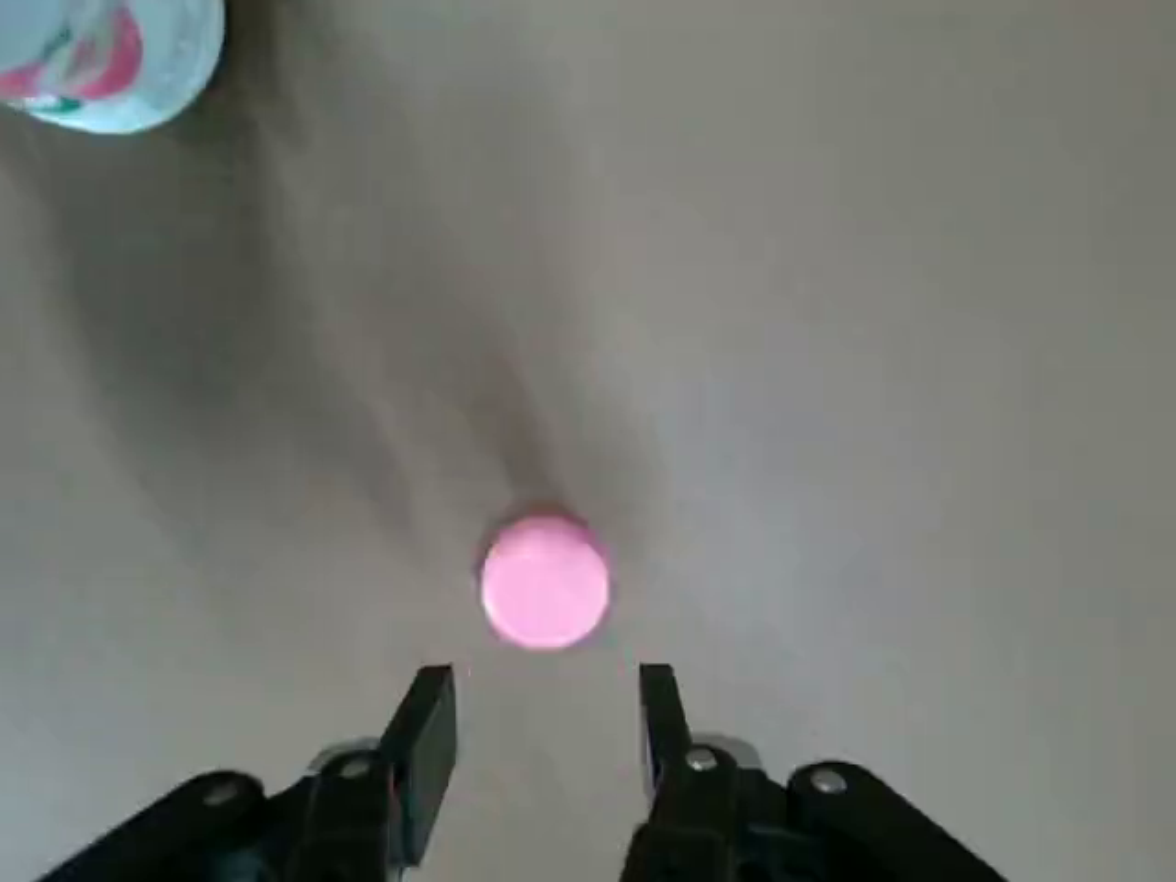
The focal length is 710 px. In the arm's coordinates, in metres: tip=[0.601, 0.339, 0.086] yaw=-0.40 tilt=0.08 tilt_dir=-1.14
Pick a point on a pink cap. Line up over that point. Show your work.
Pink cap: pixel (544, 568)
Spot straight below the gripper: (551, 604)
Error right in the image ~ -0.001 m
Error up in the image ~ 0.010 m
Image right, in the arm's axes = (cos(yaw), sin(yaw)) = (cos(-0.40), sin(-0.40)) = (0.921, -0.389)
Image up, in the arm's axes = (-sin(yaw), cos(yaw)) = (0.389, 0.921)
Move = error right * image right + error up * image up = -0.001 * (0.921, -0.389) + 0.010 * (0.389, 0.921) = (0.003, 0.010) m
New position = tip + move = (0.601, 0.339) + (0.003, 0.010) = (0.604, 0.349) m
Length of the move = sqrt(0.003**2 + 0.010**2) = 0.010 m
Already lined up (within 0.02 m)? 0.010 < 0.02, so yes
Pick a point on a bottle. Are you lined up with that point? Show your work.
Bottle: pixel (92, 65)
Spot straight below the gripper: (551, 604)
Error right in the image ~ -0.100 m
Error up in the image ~ 0.139 m
Image right, in the arm's axes = (cos(yaw), sin(yaw)) = (cos(-0.40), sin(-0.40)) = (0.921, -0.389)
Image up, in the arm's axes = (-sin(yaw), cos(yaw)) = (0.389, 0.921)
Move = error right * image right + error up * image up = -0.100 * (0.921, -0.389) + 0.139 * (0.389, 0.921) = (-0.038, 0.167) m
New position = tip + move = (0.601, 0.339) + (-0.038, 0.167) = (0.563, 0.506) m
Length of the move = sqrt((-0.038)**2 + 0.167**2) = 0.171 m
Lined up (within 0.02 m)? 0.171 >= 0.02, so no
